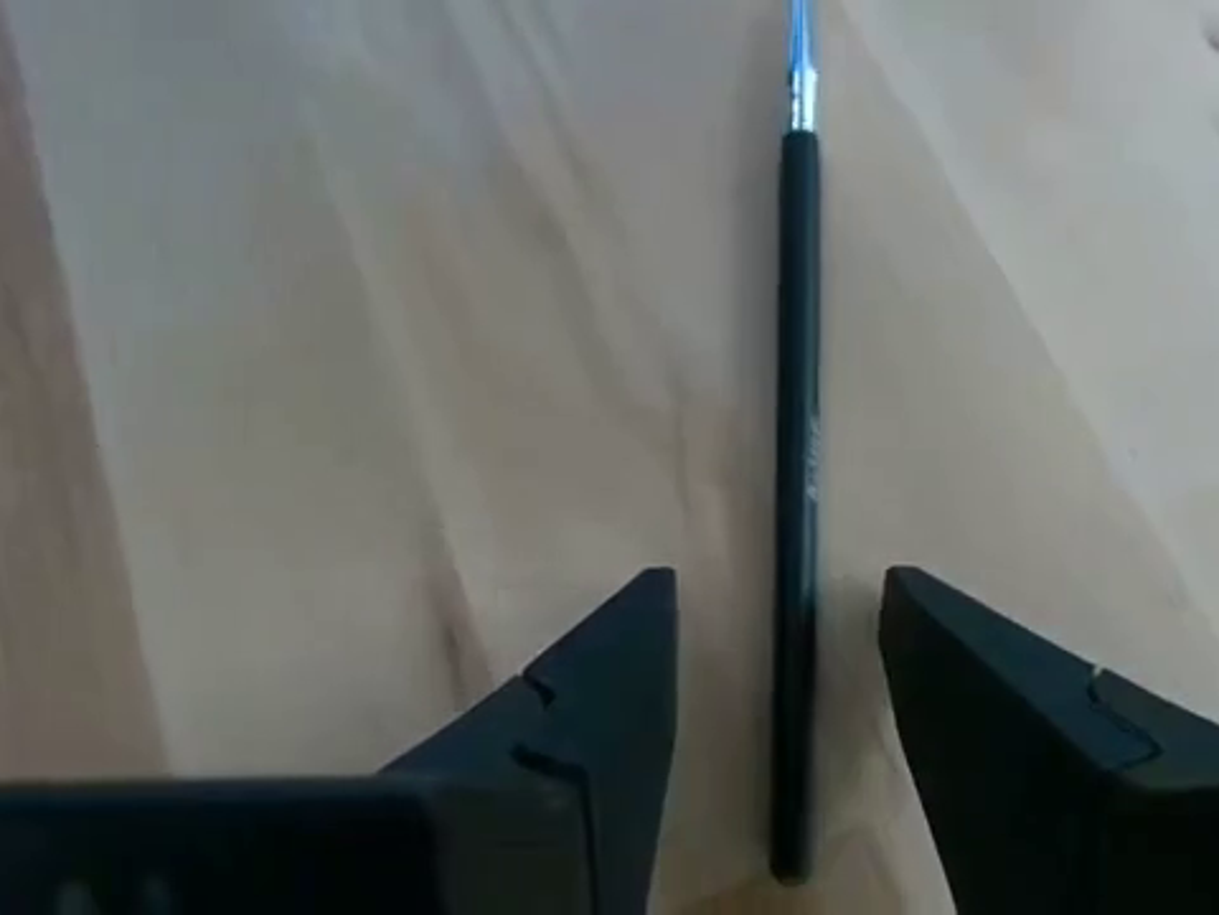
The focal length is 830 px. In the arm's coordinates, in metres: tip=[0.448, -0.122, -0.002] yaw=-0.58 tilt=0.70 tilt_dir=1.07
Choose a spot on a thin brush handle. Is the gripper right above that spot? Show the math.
Thin brush handle: at (798, 148)
Spot straight below the gripper: (795, 600)
Gap right in the image ≈ 0.003 m
Gap up in the image ≈ 0.069 m
Image right, in the arm's axes = (cos(yaw), sin(yaw)) = (cos(-0.58), sin(-0.58)) = (0.836, -0.548)
Image up, in the arm's axes = (-sin(yaw), cos(yaw)) = (0.548, 0.836)
Move = gap right · image right + gap up · image up = 0.003 · (0.836, -0.548) + 0.069 · (0.548, 0.836) = (0.040, 0.056) m
New position = tip + move = (0.448, -0.122) + (0.040, 0.056) = (0.488, -0.066) m
Length of the move = √(0.040² + 0.056²) = 0.069 m
Lined up (within 0.02 m)? 0.069 ≥ 0.02, so no
